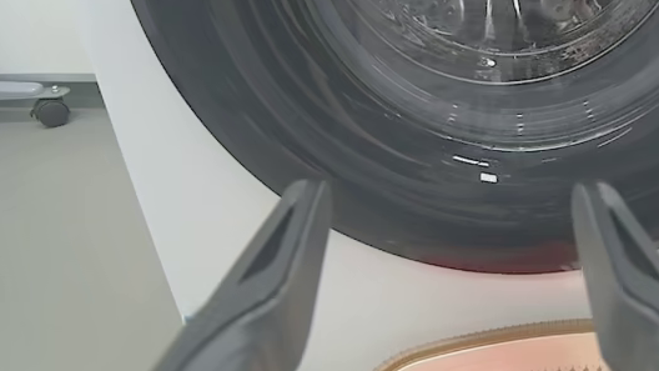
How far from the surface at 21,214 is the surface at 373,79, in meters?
0.753
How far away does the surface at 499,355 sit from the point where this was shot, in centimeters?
52.5
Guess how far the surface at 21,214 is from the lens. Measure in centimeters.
102.7
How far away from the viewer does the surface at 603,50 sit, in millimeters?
421
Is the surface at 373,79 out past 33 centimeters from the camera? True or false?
true
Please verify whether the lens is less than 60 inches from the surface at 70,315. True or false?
true
